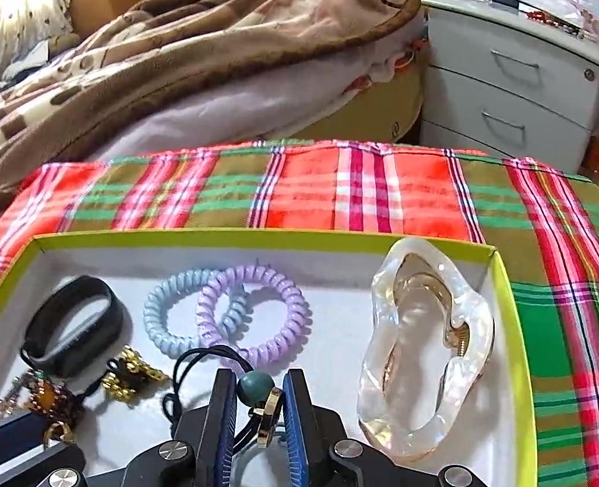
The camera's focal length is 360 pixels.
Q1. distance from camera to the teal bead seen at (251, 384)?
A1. 111mm

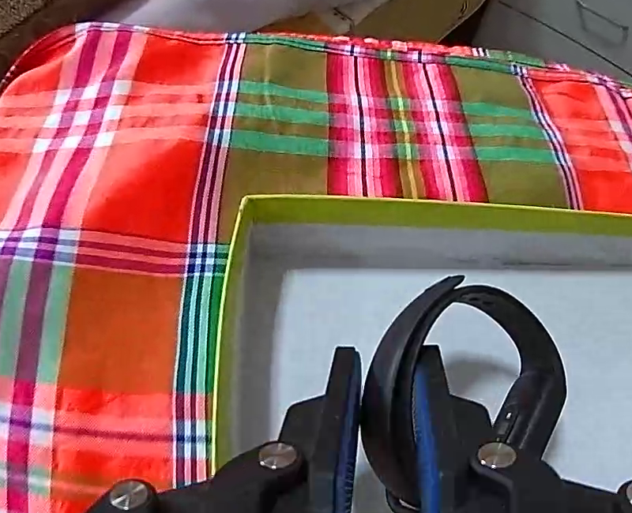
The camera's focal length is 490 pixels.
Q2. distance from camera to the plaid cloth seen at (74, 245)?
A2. 161mm

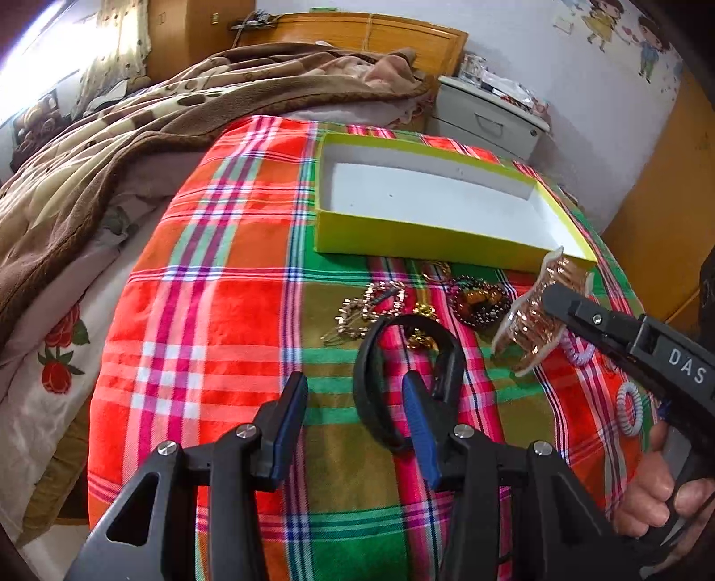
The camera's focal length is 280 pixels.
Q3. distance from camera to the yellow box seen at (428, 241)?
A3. 175mm

